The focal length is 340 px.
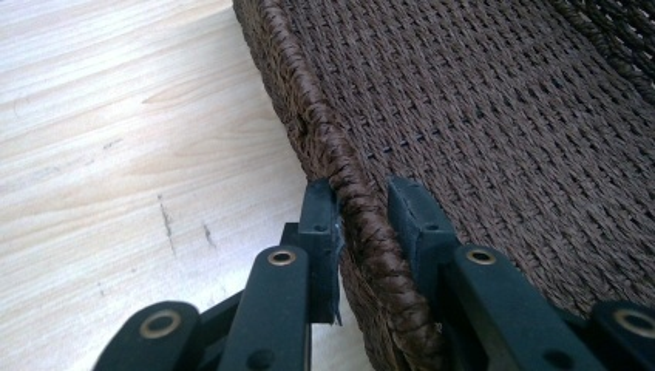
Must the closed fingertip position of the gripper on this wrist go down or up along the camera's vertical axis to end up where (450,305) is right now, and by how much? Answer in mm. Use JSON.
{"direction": "down", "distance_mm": 19}

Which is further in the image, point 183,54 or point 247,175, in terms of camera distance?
point 183,54

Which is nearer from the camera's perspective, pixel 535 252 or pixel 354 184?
pixel 354 184

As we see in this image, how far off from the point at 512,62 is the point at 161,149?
257 mm

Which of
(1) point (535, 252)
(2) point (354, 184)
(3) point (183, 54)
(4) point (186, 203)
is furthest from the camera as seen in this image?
(3) point (183, 54)

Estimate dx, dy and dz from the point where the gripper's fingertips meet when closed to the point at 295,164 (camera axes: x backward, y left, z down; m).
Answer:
(-0.108, 0.031, -0.021)

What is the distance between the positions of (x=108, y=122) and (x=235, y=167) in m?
0.102

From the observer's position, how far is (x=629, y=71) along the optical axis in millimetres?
234

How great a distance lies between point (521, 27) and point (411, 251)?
264 mm

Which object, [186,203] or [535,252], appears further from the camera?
[186,203]

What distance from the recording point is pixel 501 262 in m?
0.067

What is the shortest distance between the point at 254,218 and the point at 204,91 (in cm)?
11.1

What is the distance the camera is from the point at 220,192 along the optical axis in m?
0.213

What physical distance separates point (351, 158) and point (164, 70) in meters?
0.224

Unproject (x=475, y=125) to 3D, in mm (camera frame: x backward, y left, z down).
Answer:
(-220, -97, -39)

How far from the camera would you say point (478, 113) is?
0.226m

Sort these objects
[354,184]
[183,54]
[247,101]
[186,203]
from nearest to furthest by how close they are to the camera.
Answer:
1. [354,184]
2. [186,203]
3. [247,101]
4. [183,54]

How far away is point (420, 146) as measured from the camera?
0.696ft

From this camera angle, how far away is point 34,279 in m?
0.190

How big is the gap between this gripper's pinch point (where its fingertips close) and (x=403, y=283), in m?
0.039

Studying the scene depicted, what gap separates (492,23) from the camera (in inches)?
10.33

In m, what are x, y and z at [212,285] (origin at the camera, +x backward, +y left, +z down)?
(-0.188, 0.065, 0.056)

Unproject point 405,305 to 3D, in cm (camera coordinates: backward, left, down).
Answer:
(-7.7, -1.8, 2.7)

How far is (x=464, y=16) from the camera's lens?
10.52 inches

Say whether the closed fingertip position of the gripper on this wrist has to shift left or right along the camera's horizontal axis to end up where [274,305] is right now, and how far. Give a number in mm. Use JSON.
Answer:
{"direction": "left", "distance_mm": 19}

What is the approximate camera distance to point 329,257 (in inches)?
3.12

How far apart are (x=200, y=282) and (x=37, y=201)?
0.122m
